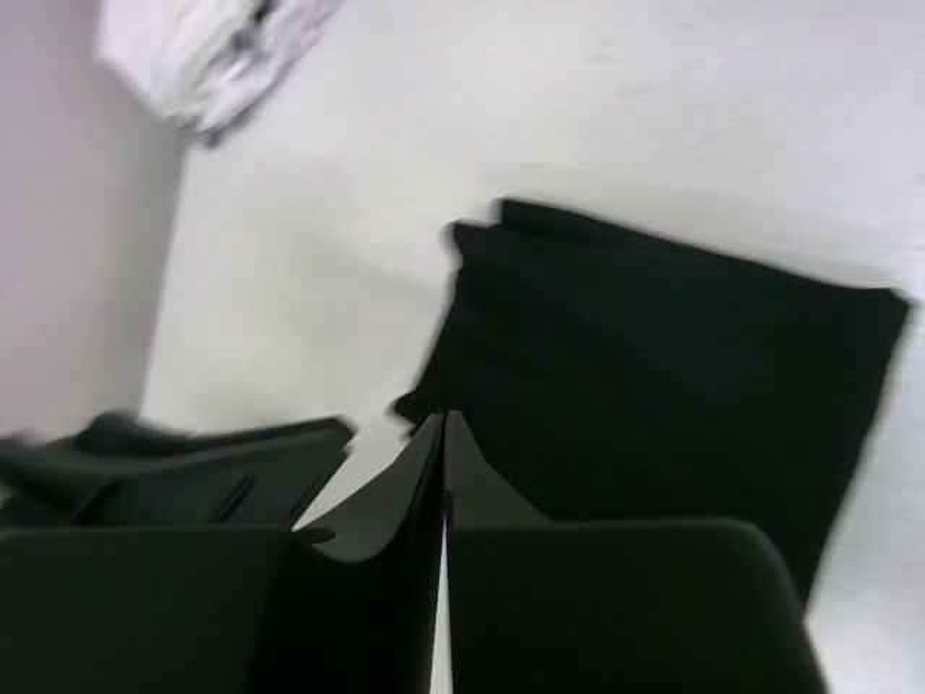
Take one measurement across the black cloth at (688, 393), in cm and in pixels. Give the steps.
Physical size ≈ 21.3 cm
Opposite edges: (446, 316), (860, 449)
Size in pixels = √((860 - 446)² + (449 - 316)²) = 435 px
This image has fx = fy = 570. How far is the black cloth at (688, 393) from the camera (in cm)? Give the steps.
Distance from the camera = focal length · physical size / size in pixels = 570 · 21.3 / 435 = 27.9 cm
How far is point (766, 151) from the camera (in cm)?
25.3
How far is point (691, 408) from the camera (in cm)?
26.0
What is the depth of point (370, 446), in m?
0.386
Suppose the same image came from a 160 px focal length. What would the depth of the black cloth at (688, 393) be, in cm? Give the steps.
Distance from the camera = focal length · physical size / size in pixels = 160 · 21.3 / 435 = 7.8 cm
